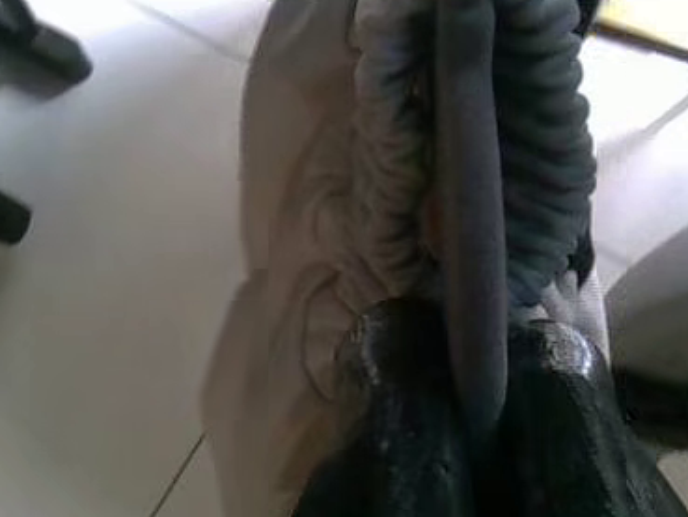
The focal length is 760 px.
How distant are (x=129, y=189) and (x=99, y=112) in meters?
0.109

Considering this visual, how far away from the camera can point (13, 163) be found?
91.6 cm

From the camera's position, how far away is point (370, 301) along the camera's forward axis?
4.13 inches

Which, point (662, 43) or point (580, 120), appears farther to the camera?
point (662, 43)

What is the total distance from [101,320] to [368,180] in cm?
81.1

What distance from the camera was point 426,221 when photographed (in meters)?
0.094

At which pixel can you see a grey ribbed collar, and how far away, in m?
[536, 83], 0.085 m

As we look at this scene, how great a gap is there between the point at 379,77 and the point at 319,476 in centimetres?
4.6

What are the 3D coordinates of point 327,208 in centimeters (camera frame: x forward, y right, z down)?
(11.3, -0.2, -0.7)

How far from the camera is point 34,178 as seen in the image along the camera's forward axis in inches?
35.81

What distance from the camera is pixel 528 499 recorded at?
6.3cm

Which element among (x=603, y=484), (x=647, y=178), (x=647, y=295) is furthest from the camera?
(x=647, y=178)

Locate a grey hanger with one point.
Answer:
(470, 198)

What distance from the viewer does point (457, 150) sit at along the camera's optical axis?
2.89 inches

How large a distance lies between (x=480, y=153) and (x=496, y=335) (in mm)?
17

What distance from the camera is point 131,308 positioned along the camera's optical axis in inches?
33.91

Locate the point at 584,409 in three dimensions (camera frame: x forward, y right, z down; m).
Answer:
(0.067, 0.022, 0.014)

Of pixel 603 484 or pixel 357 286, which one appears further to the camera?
pixel 357 286

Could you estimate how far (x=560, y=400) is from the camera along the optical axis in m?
0.068
